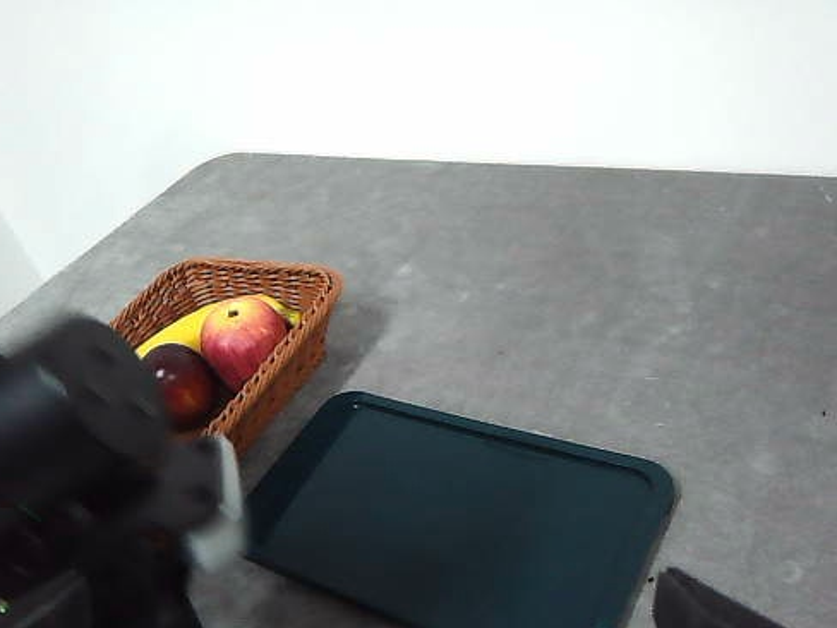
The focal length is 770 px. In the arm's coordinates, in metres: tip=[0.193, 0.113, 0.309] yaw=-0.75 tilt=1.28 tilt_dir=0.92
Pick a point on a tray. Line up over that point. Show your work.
Tray: at (469, 534)
Spot straight below the gripper: below the image
Offset right in the image ≈ -0.017 m
Offset up in the image ≈ 0.251 m
Image right, in the arm's axes = (cos(yaw), sin(yaw)) = (cos(-0.75), sin(-0.75)) = (0.732, -0.682)
Image up, in the arm's axes = (-sin(yaw), cos(yaw)) = (0.682, 0.732)
Move = offset right × image right + offset up × image up = -0.017 × (0.732, -0.682) + 0.251 × (0.682, 0.732) = (0.159, 0.195) m
Target = tip + move = (0.193, 0.113) + (0.159, 0.195) = (0.352, 0.308) m
Distance to move = √(0.159² + 0.195²) = 0.252 m
Lined up to begin with (within 0.02 m)? 0.252 ≥ 0.02, so no
